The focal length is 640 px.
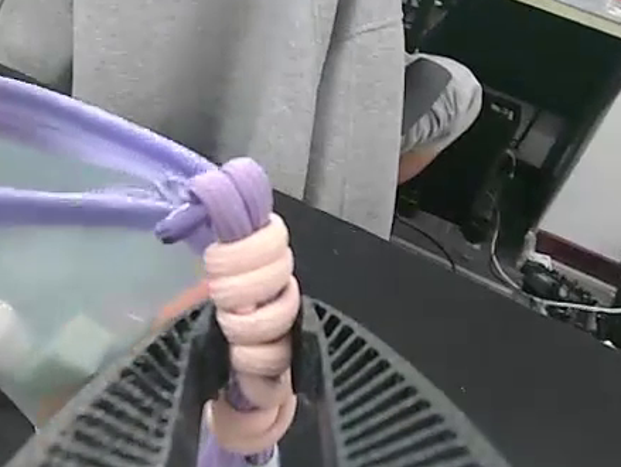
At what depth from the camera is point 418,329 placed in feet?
1.32

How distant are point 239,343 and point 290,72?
0.45m

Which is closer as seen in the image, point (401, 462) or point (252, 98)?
point (401, 462)

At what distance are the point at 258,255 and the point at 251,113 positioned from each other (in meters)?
0.46

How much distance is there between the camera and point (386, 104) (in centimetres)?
56.4

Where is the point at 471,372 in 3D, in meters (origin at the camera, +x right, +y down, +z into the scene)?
(0.097, 0.084, 0.387)

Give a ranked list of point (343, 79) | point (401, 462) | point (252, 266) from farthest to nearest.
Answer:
point (343, 79) → point (252, 266) → point (401, 462)

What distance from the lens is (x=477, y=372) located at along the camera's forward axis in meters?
0.39

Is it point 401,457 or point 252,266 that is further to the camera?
point 252,266

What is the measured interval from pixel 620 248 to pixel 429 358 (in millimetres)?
1636

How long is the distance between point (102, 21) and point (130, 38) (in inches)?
1.17

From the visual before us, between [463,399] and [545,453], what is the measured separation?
5.1cm

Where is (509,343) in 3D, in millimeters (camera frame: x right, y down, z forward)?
(128, 70, 412)

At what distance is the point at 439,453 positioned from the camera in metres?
0.09

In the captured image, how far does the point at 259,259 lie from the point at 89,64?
1.713 ft

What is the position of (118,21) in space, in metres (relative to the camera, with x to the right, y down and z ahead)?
(-0.171, -0.188, 0.565)

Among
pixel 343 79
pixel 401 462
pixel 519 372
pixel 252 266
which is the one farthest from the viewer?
pixel 343 79

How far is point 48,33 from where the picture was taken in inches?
23.98

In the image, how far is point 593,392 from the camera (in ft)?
1.32

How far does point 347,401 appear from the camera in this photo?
4.03 inches

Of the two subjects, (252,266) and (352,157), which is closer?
(252,266)

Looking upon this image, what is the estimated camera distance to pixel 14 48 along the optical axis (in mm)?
614

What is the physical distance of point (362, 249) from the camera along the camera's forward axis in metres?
0.44
